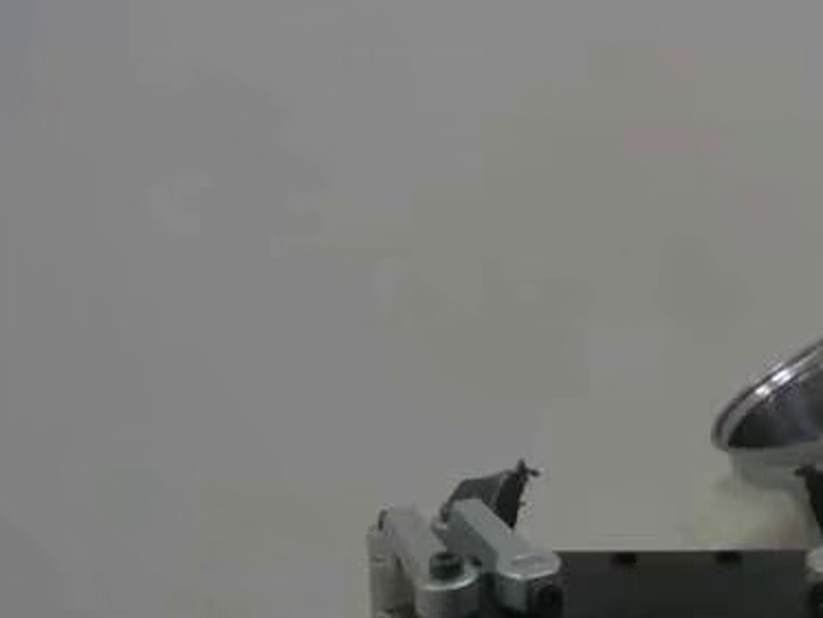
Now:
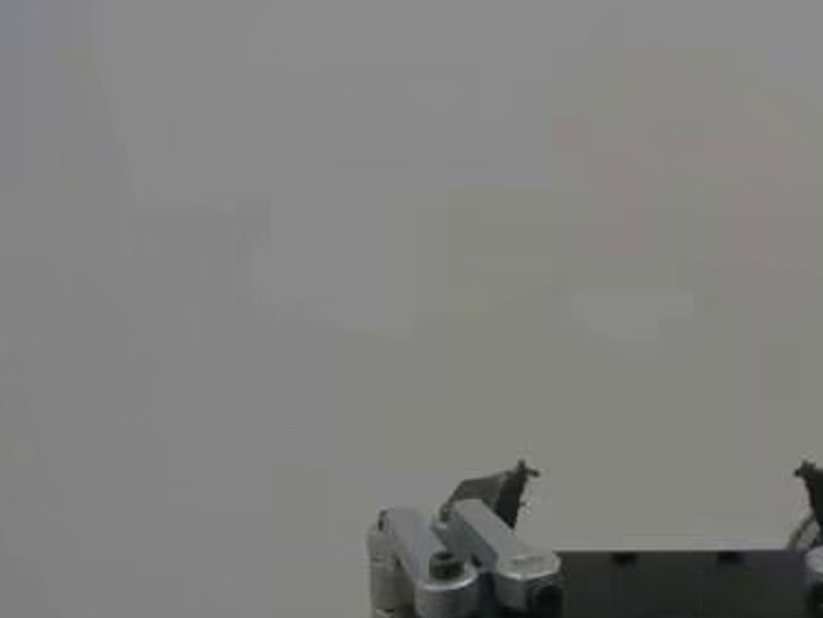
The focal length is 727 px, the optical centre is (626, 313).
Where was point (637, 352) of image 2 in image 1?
[555, 261]
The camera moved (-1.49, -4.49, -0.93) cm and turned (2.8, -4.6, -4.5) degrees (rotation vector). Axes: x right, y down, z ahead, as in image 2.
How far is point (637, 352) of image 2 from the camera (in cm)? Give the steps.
Match in image 1: (555, 261)
Lens distortion: small
Corrected for the turn = (555, 261) rotated by (-2.8, 4.6, 4.5) degrees = (617, 294)
Disparity in y = 294 - 352 = -58 px
Pixels from centre = 294 - 313 = -19 px
Depth = (focal length * move down - pixels from centre * move ahead) / disparity = (727 * (-4.49) - (-19) * (-0.93)) / (-58) = (-3264.23 - 17.67) / (-58) = -3281.9 / (-58) = 56.6 cm
